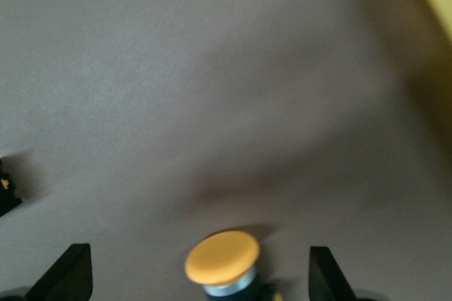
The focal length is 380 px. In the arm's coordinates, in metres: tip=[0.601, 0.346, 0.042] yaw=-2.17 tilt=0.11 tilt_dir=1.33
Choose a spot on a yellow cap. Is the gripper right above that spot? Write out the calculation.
Yellow cap: pixel (221, 259)
Where the gripper would land: (217, 214)
Gap right in the image: about 0.004 m
Gap up in the image: about -0.015 m
Image right, in the arm's axes = (cos(yaw), sin(yaw)) = (cos(-2.17), sin(-2.17)) = (-0.564, -0.826)
Image up, in the arm's axes = (-sin(yaw), cos(yaw)) = (0.826, -0.564)
Move = gap right * image right + gap up * image up = 0.004 * (-0.564, -0.826) + (-0.015) * (0.826, -0.564) = (-0.015, 0.005) m
New position = tip + move = (0.601, 0.346) + (-0.015, 0.005) = (0.586, 0.351) m
Distance to move = sqrt((-0.015)^2 + 0.005^2) = 0.016 m
Lined up (within 0.02 m)? 0.016 < 0.02, so yes
